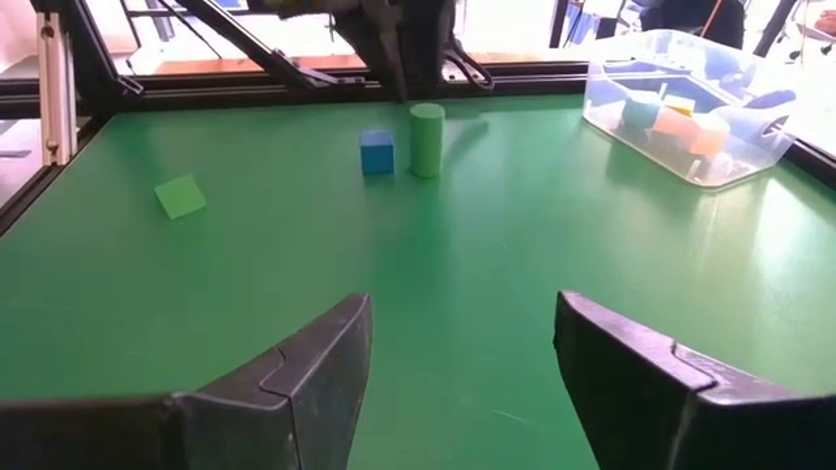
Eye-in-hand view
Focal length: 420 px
Prompt: Which way, up or down in its own camera frame, should the end effector shift to point directly at the green cylinder?
Response: up

Prompt: What is the distance that the fingertips are from the small green cube?
Response: 32.8 cm

Prompt: fingertips to the green cylinder, forward component along the gripper's axis only?
Response: 28.7 cm

Prompt: Lateral offset, tool tip to the green cylinder?
Response: left: 1.2 cm

